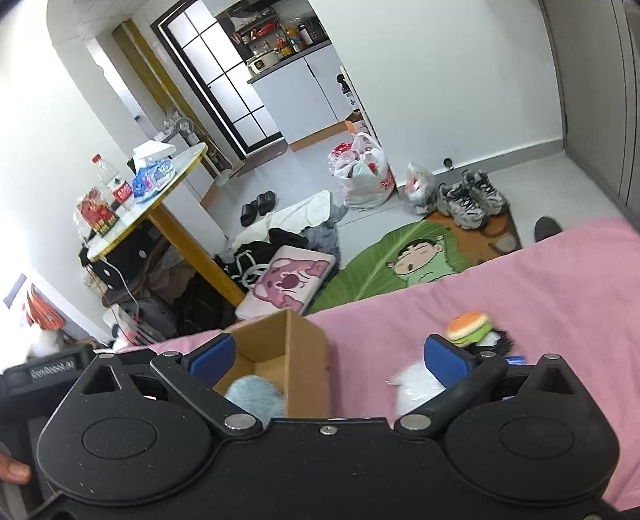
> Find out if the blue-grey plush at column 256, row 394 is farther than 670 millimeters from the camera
No.
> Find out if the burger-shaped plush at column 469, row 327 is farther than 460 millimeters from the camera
No.
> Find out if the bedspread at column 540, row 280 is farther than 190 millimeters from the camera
Yes.
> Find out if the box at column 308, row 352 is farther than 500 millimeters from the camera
No.
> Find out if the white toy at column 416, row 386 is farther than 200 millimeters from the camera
Yes.
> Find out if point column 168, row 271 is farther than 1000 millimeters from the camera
Yes.
